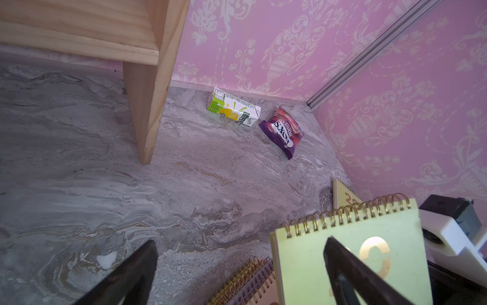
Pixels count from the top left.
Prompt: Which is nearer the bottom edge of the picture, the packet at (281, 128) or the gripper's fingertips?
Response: the gripper's fingertips

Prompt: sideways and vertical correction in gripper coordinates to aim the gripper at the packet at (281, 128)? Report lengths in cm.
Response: 11.8 to the right; 8.7 down

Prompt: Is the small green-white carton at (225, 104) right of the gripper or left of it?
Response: left

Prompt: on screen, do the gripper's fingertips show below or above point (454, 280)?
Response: above

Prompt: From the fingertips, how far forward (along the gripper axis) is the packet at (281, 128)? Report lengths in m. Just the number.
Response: 0.414

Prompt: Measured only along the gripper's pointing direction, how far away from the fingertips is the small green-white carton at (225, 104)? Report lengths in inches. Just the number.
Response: 14.3

